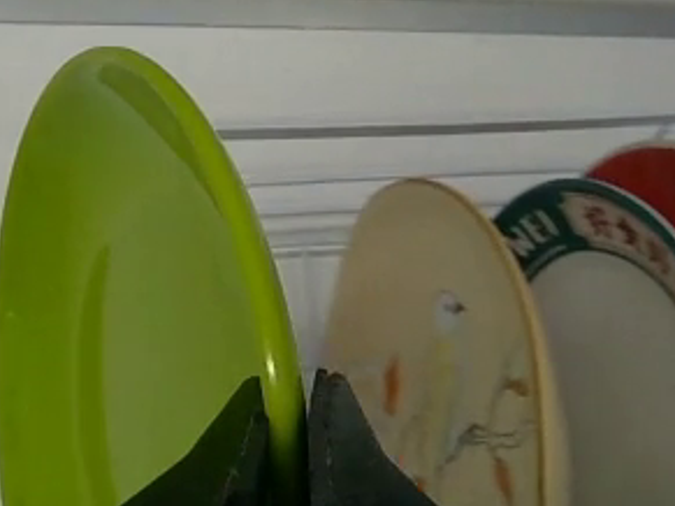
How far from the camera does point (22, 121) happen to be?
46.8 centimetres

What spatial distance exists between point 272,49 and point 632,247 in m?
0.26

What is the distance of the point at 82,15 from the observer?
0.50m

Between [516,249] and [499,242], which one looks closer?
[499,242]

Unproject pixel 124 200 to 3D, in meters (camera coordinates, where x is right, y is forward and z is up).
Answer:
(-0.048, 0.208, 0.012)

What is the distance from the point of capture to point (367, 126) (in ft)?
1.65

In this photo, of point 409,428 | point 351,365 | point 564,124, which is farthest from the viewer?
point 564,124

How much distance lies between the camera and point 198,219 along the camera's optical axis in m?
0.18

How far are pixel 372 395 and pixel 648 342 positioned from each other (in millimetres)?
126

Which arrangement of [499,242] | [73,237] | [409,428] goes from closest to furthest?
[73,237] < [499,242] < [409,428]

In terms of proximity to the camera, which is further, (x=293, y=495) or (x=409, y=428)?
(x=409, y=428)

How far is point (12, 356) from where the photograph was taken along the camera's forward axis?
237 mm

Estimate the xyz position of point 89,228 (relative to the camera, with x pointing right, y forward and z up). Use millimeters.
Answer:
(-60, 221, 6)

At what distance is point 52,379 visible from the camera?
233 mm

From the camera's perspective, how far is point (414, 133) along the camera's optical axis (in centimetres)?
50.7

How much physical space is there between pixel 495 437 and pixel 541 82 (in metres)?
0.29

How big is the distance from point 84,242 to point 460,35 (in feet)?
1.18

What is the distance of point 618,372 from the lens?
339 mm

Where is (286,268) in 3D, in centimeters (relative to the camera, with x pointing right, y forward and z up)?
(-2.6, 46.6, -0.8)

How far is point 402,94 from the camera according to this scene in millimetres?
514

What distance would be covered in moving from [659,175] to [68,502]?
231 millimetres

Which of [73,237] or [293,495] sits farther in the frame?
[73,237]

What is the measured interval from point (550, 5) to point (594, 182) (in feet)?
0.84
